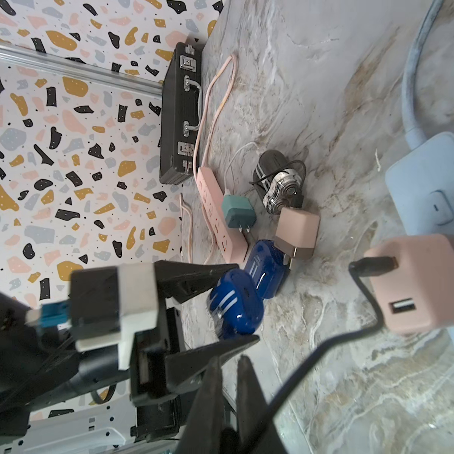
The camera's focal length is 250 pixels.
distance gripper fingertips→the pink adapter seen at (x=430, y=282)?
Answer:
0.095 m
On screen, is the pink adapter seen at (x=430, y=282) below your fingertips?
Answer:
no
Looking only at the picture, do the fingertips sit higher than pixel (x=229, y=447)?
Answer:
yes
